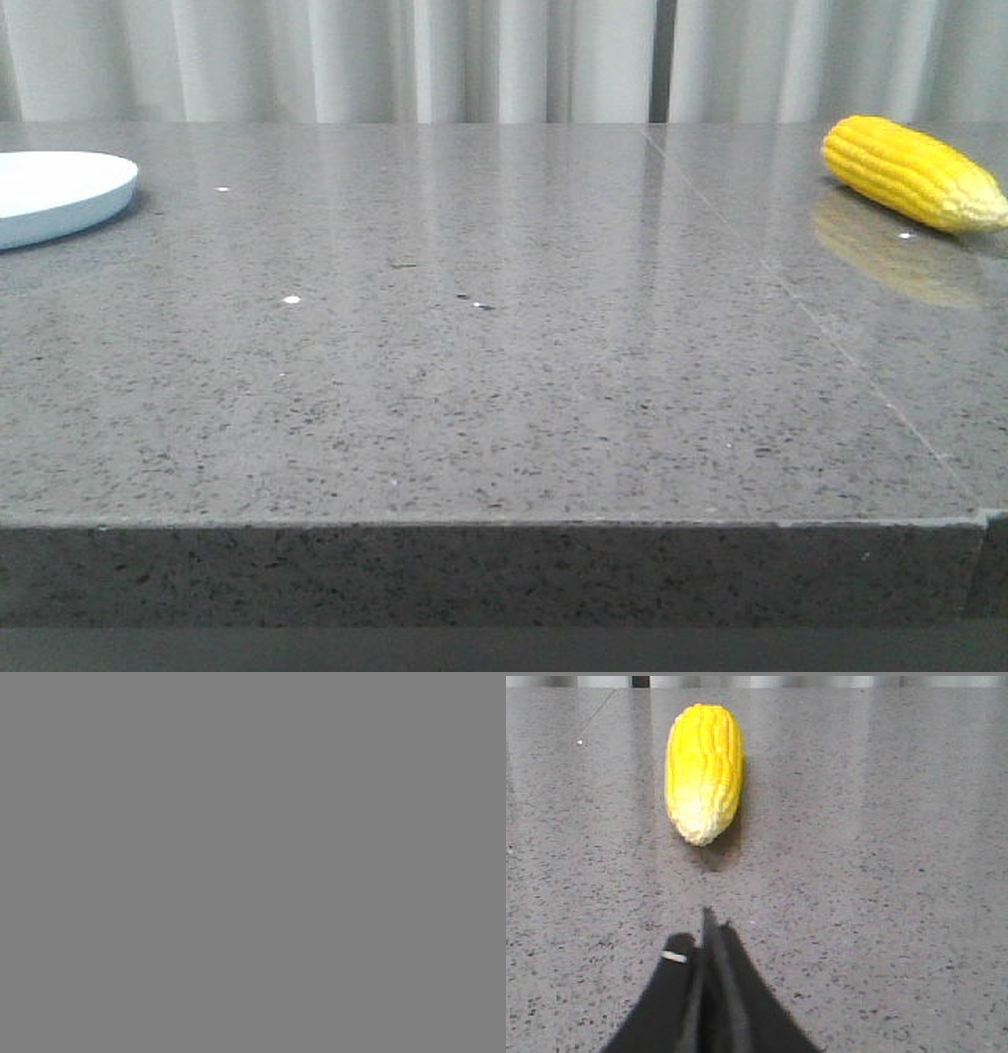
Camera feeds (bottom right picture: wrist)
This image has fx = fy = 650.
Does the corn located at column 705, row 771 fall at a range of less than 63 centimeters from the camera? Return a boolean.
True
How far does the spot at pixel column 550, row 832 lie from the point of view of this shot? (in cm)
Around 37.8 centimeters.
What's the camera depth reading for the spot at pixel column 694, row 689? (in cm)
Around 70.4 centimeters.
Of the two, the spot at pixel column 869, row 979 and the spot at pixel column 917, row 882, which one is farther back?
The spot at pixel column 917, row 882.
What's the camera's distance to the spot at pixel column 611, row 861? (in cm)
Around 34.9 centimeters.
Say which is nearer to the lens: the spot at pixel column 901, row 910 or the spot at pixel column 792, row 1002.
The spot at pixel column 792, row 1002.
